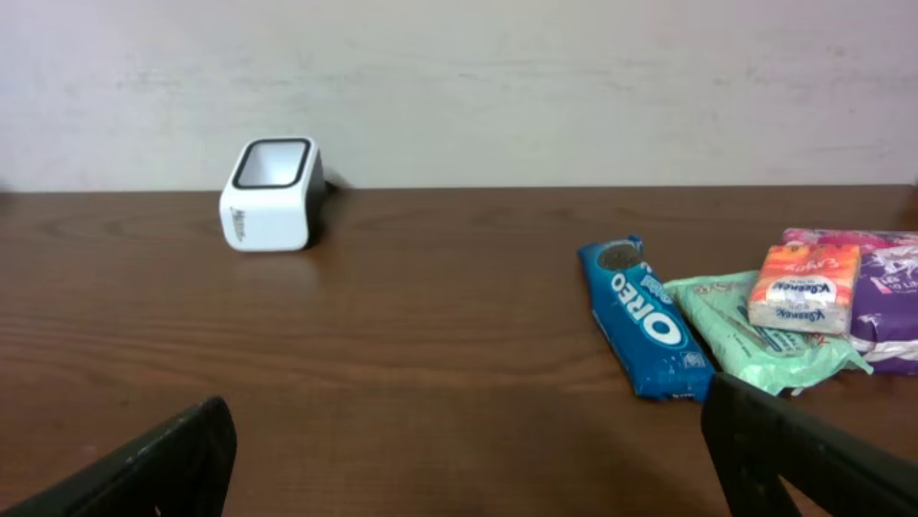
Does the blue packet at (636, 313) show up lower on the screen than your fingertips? no
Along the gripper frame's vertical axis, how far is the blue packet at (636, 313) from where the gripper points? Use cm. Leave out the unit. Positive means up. -10.7
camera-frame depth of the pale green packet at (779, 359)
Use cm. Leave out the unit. 29.1
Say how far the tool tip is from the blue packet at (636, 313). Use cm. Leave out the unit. 27.7
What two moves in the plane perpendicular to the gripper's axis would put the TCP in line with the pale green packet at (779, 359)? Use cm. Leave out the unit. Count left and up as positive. [-20.4, -10.9]
